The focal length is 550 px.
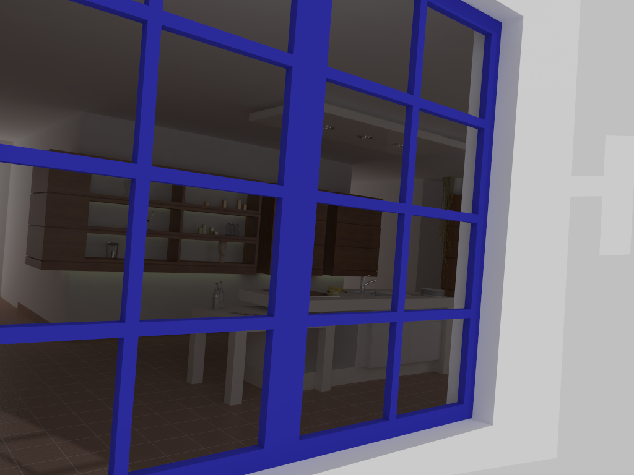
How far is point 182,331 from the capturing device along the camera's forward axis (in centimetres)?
124

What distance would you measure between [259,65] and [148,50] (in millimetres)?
2809

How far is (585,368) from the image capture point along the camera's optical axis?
2.34 meters

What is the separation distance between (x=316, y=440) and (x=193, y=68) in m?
3.24

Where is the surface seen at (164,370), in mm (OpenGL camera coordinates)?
(-1404, -1222, -5051)

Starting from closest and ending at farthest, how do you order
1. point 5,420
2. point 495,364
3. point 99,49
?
point 495,364, point 5,420, point 99,49

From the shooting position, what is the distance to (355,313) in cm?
158

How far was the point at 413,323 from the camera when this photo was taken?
17.9 ft

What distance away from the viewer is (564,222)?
2.17 m

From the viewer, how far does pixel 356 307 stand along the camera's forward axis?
4.90 meters

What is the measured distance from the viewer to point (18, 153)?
1.02 m

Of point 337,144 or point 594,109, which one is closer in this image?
point 594,109

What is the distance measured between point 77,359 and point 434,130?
4145mm

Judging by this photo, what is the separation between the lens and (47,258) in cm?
545

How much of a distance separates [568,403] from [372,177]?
784cm

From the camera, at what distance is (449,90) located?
412cm

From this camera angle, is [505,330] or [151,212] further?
[151,212]

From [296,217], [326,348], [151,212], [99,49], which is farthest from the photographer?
[151,212]

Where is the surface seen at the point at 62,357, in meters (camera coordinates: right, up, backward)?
(-2.43, -1.14, -5.24)

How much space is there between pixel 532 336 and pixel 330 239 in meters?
5.91

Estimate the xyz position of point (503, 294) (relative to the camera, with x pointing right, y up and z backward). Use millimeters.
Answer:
(651, -198, -1916)

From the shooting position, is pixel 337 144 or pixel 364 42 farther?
pixel 337 144

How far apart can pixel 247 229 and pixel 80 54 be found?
3.56 meters
